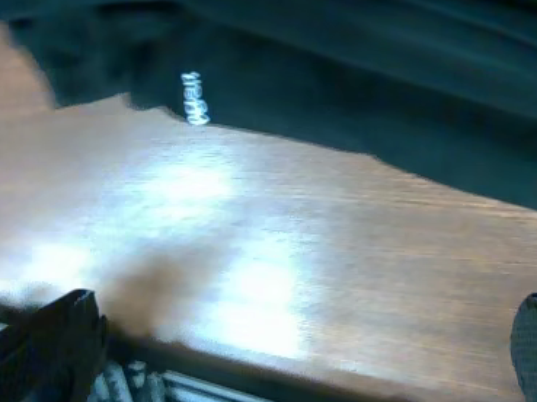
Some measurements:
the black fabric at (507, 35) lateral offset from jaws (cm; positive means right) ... 7.4
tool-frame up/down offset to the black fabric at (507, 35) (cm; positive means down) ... -3.4
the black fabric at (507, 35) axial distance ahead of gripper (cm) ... 10.6
